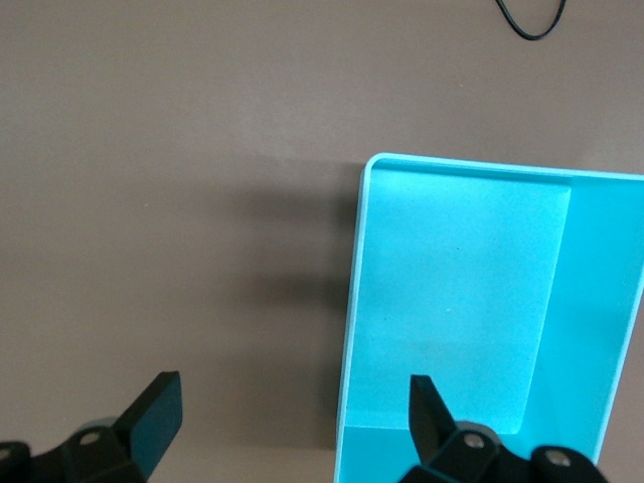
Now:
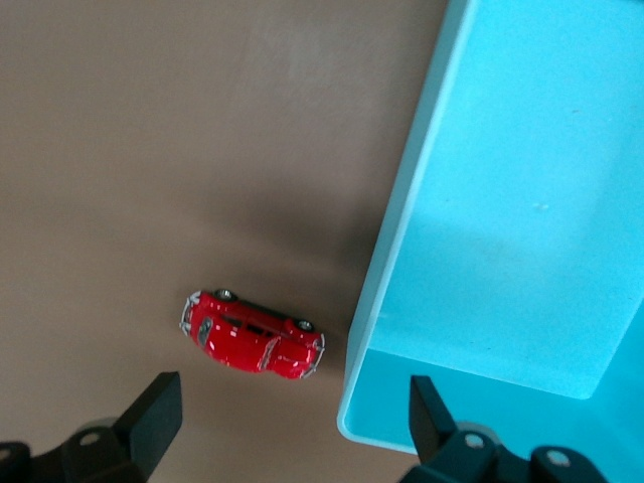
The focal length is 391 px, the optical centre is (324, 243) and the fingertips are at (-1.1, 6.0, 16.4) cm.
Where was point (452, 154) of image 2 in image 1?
[376, 291]
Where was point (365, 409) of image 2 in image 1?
[353, 474]
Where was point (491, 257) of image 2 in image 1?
[422, 350]
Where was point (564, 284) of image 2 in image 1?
[478, 359]
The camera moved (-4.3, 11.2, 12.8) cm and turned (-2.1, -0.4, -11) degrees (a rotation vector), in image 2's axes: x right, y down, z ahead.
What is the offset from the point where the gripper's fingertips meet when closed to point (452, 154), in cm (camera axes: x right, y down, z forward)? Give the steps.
Same point in image 1: (376, 291)
Lens distortion: small
Corrected for the turn = (376, 291) rotated by (2.1, 0.4, 11) degrees = (370, 286)
Shift in y = 286 - 154 = 132 px
Pixels from centre = 286 - 243 = 43 px
Depth = (focal length · move down - pixels from centre · move ahead) / shift = (391 · 11.2 - 43 · 12.8) / 132 = (4379.2 - 550.4) / 132 = 3828.8 / 132 = 29.0 cm
Right of the camera = (x - centre x) · depth / focal length = (452 - 324) · 29.0 / 391 = 9.5 cm
Down from the camera = (y - centre y) · depth / focal length = (154 - 243) · 29.0 / 391 = -6.6 cm
From the fingertips = (right, down, depth) - fingertips = (9.5, -6.6, 29.0) - (-1.1, 6.0, 16.4) = (10.6, -12.6, 12.6) cm
Between the fingers? no
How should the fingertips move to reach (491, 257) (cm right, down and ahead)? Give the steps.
Same point in image 1: (422, 350)
Lens distortion: small
Corrected for the turn = (422, 350) rotated by (2.1, 0.4, 11) degrees = (403, 352)
Shift in y = 352 - 257 = 95 px
Pixels from centre = 352 - 243 = 109 px
Depth = (focal length · move down - pixels from centre · move ahead) / shift = (391 · 11.2 - 109 · 12.8) / 95 = (4379.2 - 1395.2) / 95 = 2984 / 95 = 31.4 cm
Right of the camera = (x - centre x) · depth / focal length = (491 - 324) · 31.4 / 391 = 13.4 cm
Down from the camera = (y - centre y) · depth / focal length = (257 - 243) · 31.4 / 391 = 1.1 cm
From the fingertips = (right, down, depth) - fingertips = (13.4, 1.1, 31.4) - (-1.1, 6.0, 16.4) = (14.5, -4.9, 15.0) cm
Between the fingers? no
